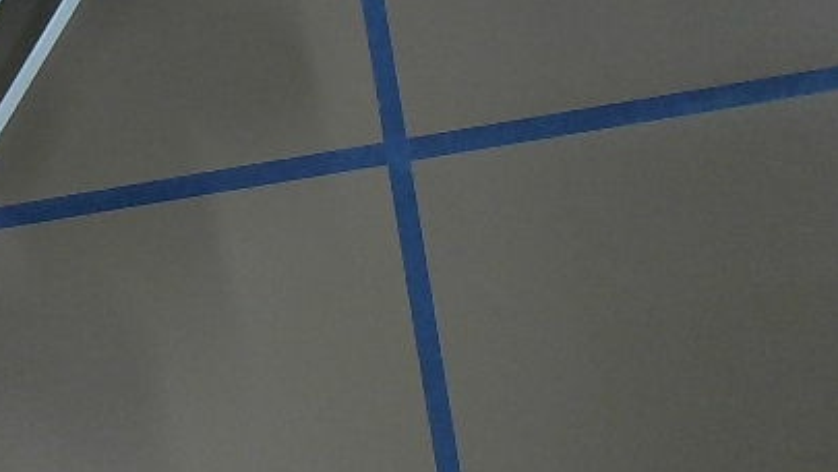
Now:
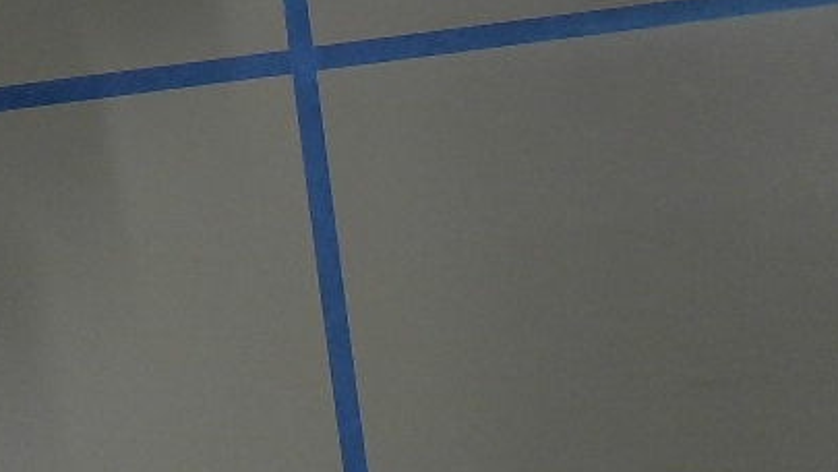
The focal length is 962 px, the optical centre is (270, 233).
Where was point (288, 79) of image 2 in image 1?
[384, 170]
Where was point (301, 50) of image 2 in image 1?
[395, 142]
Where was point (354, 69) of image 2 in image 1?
[448, 158]
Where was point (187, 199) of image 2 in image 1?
[291, 286]
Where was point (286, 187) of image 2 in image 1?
[385, 272]
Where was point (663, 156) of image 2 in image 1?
[761, 232]
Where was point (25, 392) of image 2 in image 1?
[147, 468]
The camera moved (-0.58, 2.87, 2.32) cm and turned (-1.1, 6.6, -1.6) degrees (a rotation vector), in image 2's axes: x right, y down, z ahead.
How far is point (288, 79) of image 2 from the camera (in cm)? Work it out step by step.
Same point in image 1: (384, 170)
Lens distortion: small
With the camera's turn undone = (384, 170) rotated by (1.1, -6.6, 1.6) degrees = (275, 154)
Disparity in y = 154 − 79 = 75 px
Pixels from centre = 154 − 233 = -79 px
Depth = (focal length × move down − pixels from centre × move ahead) / disparity = (962 × 2.87 − (-79) × 2.32) / 75 = (2760.94 − (-183.28)) / 75 = 2944.22 / 75 = 39.3 cm
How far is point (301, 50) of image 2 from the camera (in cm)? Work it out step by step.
Same point in image 1: (395, 142)
Lens distortion: small
With the camera's turn undone = (395, 142) rotated by (1.1, -6.6, 1.6) degrees = (286, 126)
Disparity in y = 126 − 50 = 76 px
Pixels from centre = 126 − 233 = -107 px
Depth = (focal length × move down − pixels from centre × move ahead) / disparity = (962 × 2.87 − (-107) × 2.32) / 76 = (2760.94 − (-248.24)) / 76 = 3009.18 / 76 = 39.6 cm
